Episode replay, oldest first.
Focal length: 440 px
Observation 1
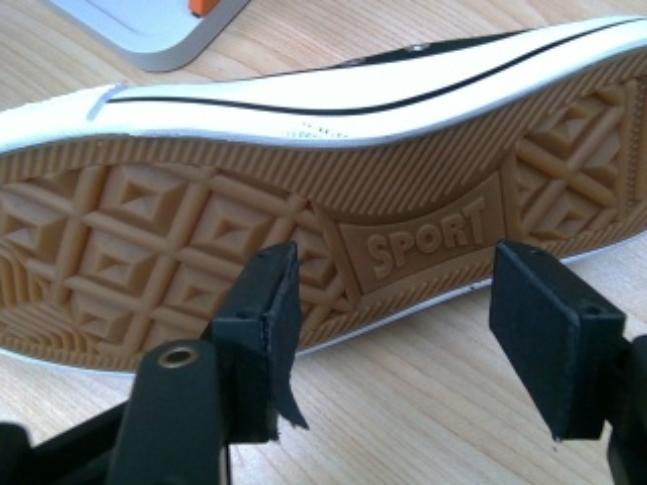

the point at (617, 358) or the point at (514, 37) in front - The point at (617, 358).
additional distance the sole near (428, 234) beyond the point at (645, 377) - 2.7 inches.
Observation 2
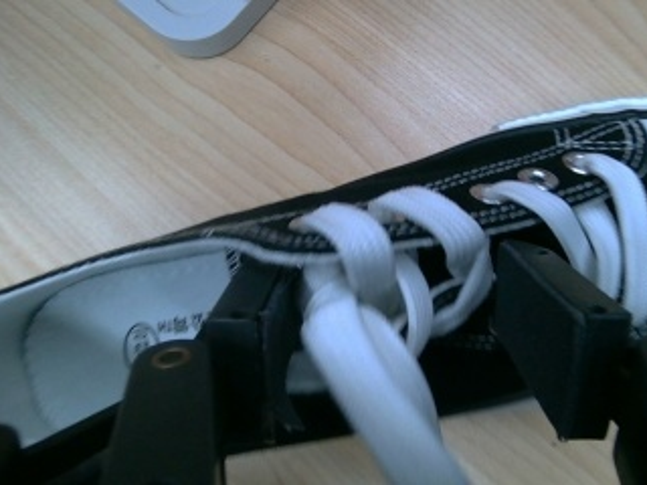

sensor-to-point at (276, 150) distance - 6.7 inches.
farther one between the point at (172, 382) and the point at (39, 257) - The point at (39, 257).
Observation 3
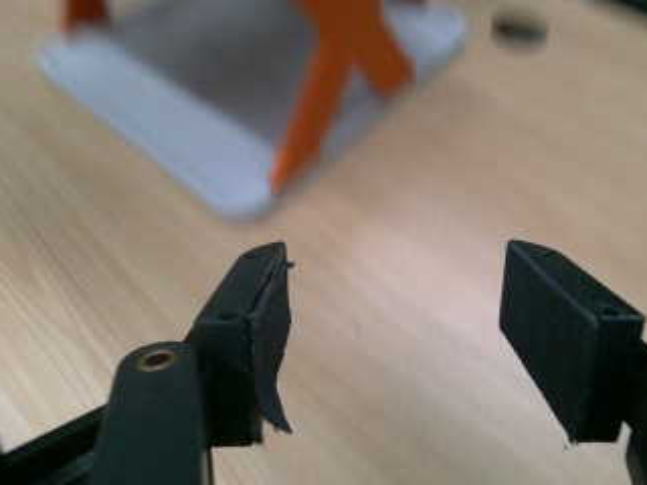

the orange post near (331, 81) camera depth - 9.5 inches.
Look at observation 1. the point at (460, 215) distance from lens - 4.9 inches.
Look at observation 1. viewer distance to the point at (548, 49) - 4.3 inches.
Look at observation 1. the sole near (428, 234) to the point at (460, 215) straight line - 0.4 inches.
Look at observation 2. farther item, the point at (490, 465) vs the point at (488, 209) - The point at (490, 465).
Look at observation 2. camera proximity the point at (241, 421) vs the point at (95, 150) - The point at (241, 421).
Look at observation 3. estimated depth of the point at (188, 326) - 9.3 inches.
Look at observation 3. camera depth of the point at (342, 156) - 11.6 inches.
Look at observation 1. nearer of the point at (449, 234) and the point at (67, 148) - The point at (67, 148).
